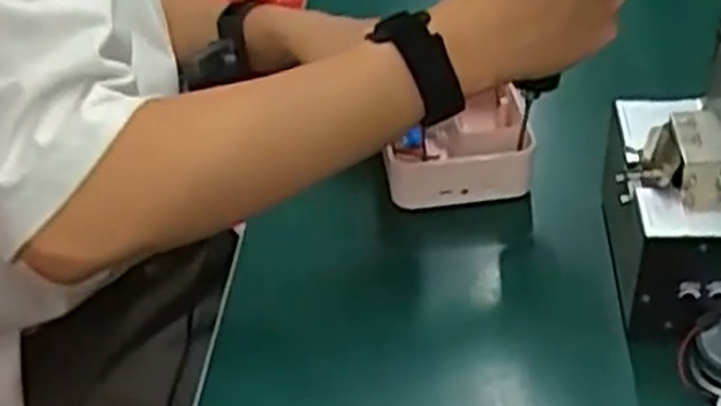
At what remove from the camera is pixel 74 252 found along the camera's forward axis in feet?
1.553

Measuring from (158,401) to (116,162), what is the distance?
0.256 metres

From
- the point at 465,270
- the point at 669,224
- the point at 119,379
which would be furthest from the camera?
the point at 119,379

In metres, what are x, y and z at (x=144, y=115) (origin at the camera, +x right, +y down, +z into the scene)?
(-0.110, -0.045, 0.468)

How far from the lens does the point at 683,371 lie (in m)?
0.475

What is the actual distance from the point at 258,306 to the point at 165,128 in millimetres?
158

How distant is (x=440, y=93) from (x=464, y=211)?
124 millimetres

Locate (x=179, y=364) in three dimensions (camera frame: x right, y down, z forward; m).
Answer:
(-0.134, 0.121, 0.685)

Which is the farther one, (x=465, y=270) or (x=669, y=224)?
(x=465, y=270)

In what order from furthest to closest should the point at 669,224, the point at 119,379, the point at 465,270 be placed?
the point at 119,379, the point at 465,270, the point at 669,224

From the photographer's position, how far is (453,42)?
1.576 ft

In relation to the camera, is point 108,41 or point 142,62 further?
point 142,62

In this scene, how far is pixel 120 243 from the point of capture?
480mm

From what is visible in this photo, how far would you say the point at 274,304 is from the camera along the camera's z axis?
58.0 cm

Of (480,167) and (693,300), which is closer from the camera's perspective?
(693,300)

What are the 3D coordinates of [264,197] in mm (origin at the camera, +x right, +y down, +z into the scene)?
(-52, -3, 495)

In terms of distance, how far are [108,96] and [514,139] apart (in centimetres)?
26.2

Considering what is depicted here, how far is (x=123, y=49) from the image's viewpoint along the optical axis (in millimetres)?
498

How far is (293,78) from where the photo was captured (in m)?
0.488

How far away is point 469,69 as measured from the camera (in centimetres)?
49.4

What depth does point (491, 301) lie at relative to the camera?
0.567 metres

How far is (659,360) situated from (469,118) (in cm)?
22.6

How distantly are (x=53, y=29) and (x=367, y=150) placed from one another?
174 mm
